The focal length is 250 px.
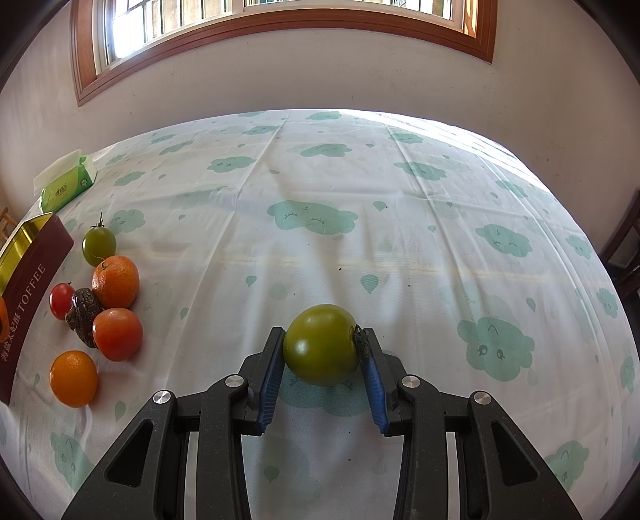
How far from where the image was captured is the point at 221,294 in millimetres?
147

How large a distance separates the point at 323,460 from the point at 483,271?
16.9cm

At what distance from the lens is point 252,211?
0.200 meters

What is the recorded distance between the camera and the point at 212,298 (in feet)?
0.475

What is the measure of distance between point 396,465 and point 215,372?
10.3cm

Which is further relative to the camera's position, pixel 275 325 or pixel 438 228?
pixel 438 228

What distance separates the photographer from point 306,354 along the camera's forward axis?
9.6 cm

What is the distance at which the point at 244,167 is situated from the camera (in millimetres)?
258

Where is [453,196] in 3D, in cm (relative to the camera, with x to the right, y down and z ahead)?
(14.2, -8.0, 22.8)

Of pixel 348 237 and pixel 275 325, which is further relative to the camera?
pixel 348 237

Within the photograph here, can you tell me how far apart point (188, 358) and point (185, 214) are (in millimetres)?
143

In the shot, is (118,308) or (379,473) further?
(118,308)

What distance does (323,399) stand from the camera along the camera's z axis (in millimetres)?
108

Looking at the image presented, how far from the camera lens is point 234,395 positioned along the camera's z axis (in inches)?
2.74

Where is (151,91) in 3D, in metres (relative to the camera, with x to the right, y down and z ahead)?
(-0.581, -0.614, 0.517)

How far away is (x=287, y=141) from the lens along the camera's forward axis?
31.1cm

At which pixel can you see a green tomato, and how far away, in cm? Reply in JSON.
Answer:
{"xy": [321, 345], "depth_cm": 9.6}

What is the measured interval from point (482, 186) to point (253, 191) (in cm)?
27.4
